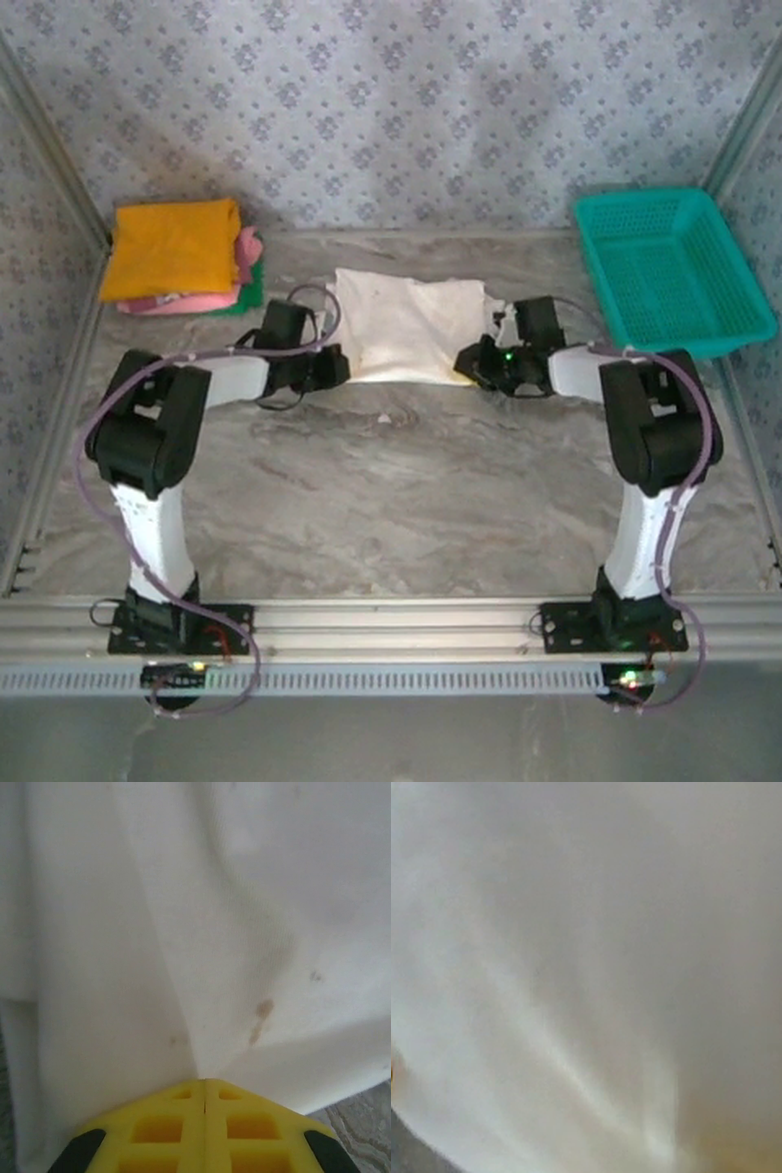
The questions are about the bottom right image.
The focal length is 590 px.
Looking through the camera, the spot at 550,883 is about 121 mm away.
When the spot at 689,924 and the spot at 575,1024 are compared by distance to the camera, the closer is the spot at 689,924.
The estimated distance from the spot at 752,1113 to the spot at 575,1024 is 43 mm.
